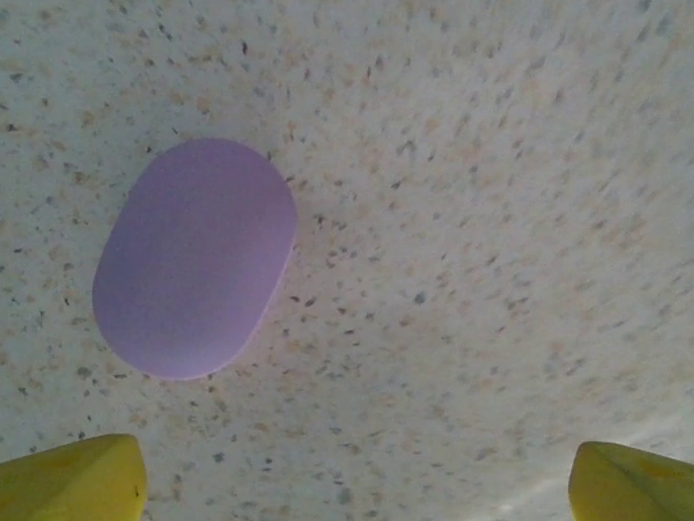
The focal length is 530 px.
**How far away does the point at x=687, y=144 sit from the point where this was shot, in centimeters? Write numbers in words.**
Sixteen centimetres.

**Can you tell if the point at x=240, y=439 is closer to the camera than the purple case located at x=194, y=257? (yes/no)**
No.

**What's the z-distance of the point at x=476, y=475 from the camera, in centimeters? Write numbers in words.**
Sixteen centimetres.

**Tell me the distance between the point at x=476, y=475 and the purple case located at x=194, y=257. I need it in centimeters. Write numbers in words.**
Eleven centimetres.

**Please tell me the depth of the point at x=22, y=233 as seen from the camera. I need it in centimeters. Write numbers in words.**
Fourteen centimetres.

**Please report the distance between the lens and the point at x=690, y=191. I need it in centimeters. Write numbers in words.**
Sixteen centimetres.

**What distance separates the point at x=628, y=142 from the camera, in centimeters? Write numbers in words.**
Sixteen centimetres.

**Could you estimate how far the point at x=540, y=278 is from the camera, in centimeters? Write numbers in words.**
Sixteen centimetres.

